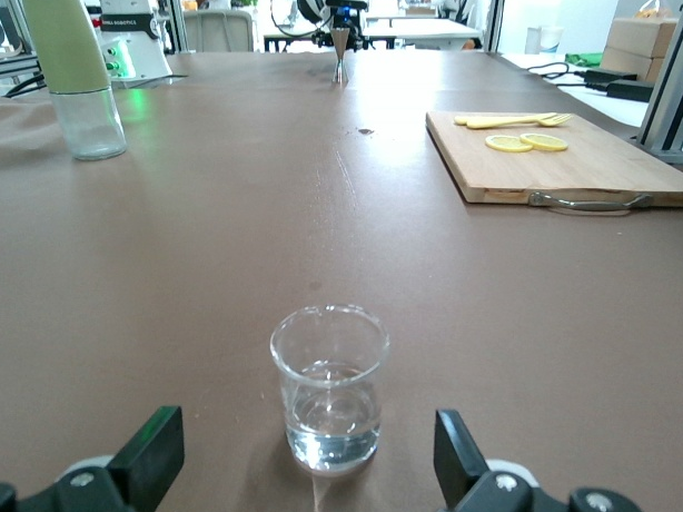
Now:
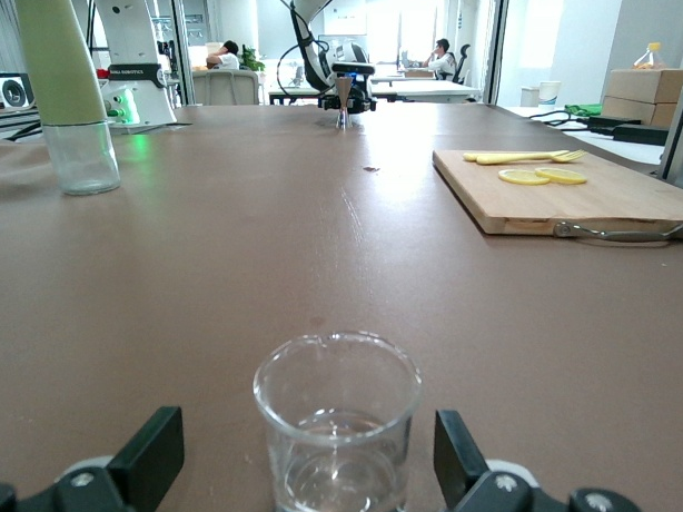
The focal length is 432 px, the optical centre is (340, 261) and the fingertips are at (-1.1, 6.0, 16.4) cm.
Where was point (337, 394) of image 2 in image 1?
[330, 348]
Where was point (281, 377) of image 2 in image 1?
[289, 338]
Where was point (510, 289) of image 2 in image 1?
[482, 257]
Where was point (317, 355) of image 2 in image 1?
[315, 321]
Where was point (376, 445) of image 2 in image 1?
[358, 386]
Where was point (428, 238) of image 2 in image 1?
[415, 207]
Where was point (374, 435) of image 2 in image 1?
[356, 379]
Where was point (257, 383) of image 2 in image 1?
[272, 344]
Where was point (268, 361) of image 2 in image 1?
[279, 328]
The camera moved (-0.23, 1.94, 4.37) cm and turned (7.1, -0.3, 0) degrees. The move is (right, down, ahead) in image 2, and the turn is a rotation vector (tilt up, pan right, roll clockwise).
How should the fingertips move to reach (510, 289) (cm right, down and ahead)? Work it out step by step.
In image 1: (482, 257)
Lens distortion: small
Without the rotation = (482, 257) rotated by (-7.1, 0.3, 0) degrees = (485, 311)
Disparity in x = 485 - 510 = -25 px
Pixels from centre = 485 - 340 = 145 px
Depth = (focal length * move right - pixels from centre * move ahead) / disparity = (432 * (-0.23) - 145 * 4.37) / (-25) = (-99.36 - 633.65) / (-25) = -733.01 / (-25) = 29.3 cm
Right of the camera = (x - centre x) * depth / focal length = (510 - 340) * 29.3 / 432 = 11.5 cm
Down from the camera = (y - centre y) * depth / focal length = (289 - 261) * 29.3 / 432 = 1.9 cm
Offset = (right, down, depth) - fingertips = (11.5, 1.9, 29.3) - (-1.1, 6.0, 16.4) = (12.6, -4.1, 12.9) cm
Between the fingers? no
